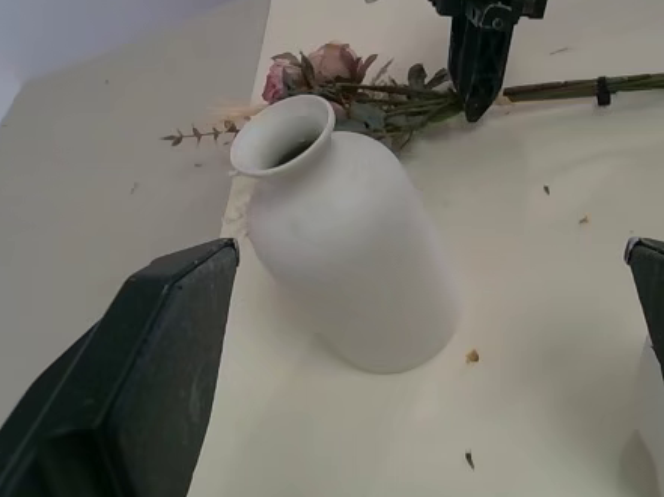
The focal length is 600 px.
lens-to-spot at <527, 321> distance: 290mm
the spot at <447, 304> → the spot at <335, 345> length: 63mm
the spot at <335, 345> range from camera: 314mm
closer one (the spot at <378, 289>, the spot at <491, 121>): the spot at <378, 289>
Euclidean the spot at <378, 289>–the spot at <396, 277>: 10mm
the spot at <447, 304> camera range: 301mm
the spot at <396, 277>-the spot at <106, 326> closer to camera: the spot at <106, 326>
